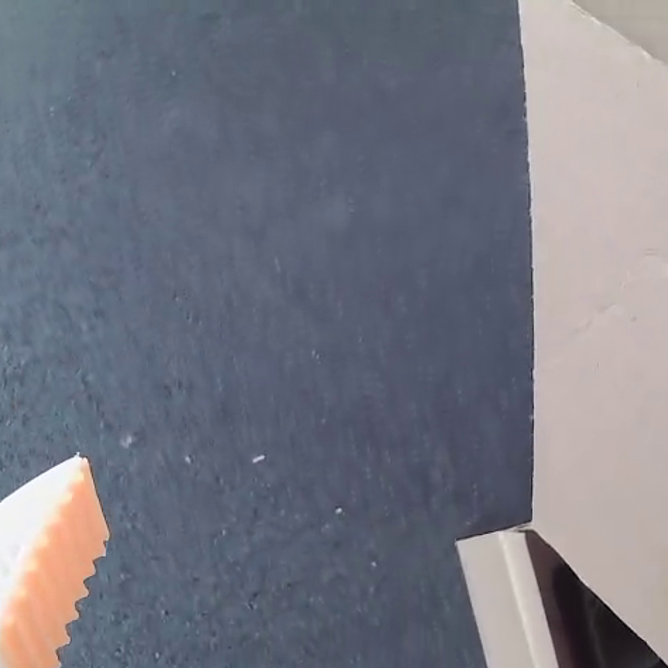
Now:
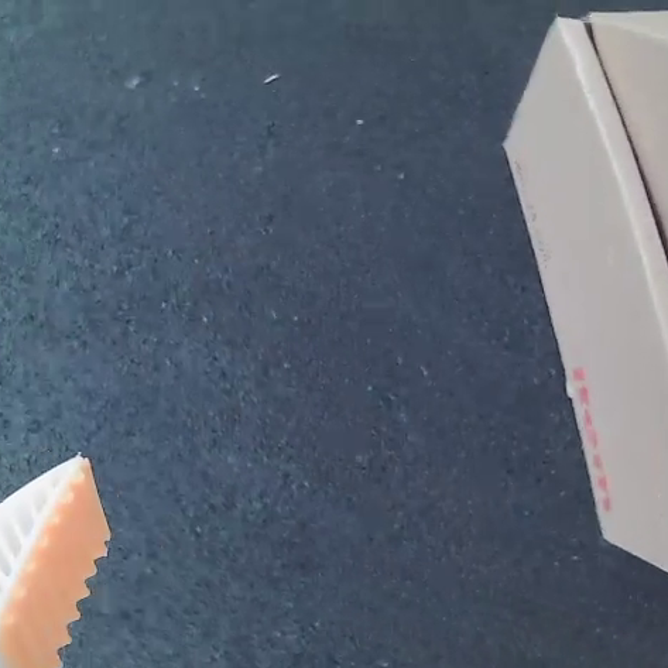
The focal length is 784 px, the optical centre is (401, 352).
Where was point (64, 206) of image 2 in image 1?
hidden
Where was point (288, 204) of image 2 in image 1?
[264, 582]
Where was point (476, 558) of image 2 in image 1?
out of view
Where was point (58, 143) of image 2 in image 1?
hidden
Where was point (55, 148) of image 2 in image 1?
hidden
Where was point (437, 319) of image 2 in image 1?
out of view
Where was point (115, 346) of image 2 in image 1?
out of view
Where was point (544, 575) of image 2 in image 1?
out of view
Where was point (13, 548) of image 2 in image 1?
on the gripper
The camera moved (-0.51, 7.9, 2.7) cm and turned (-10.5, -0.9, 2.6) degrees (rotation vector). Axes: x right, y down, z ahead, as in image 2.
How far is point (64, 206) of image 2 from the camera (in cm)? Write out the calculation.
In image 1: hidden, so can't triangulate
Estimated depth ≈ 23.4 cm
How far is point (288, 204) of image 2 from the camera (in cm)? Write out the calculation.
In image 1: (264, 582)
Lens distortion: too large to triangulate
Estimated depth ≈ 23.8 cm
